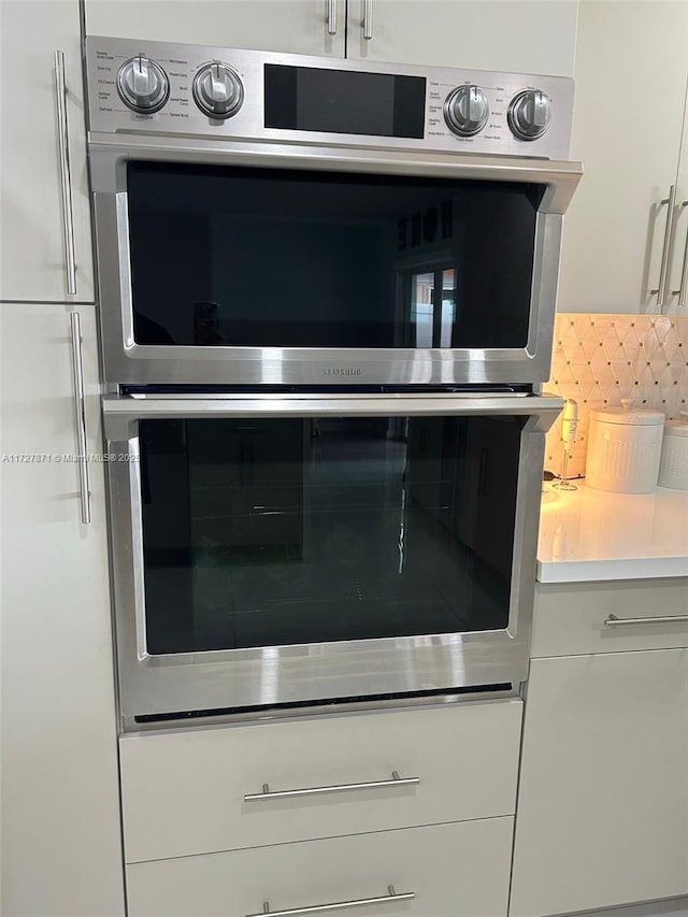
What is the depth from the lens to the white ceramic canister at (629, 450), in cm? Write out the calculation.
Edge pixels: (625, 406), (625, 494)
True size across the line of sight: about 23.0 cm
Size in the image = 494 - 406 = 88 px
Focal length: about 660 px
Depth = focal length * true size / size in the image = 660 * 23.0 / 88 = 172.5 cm
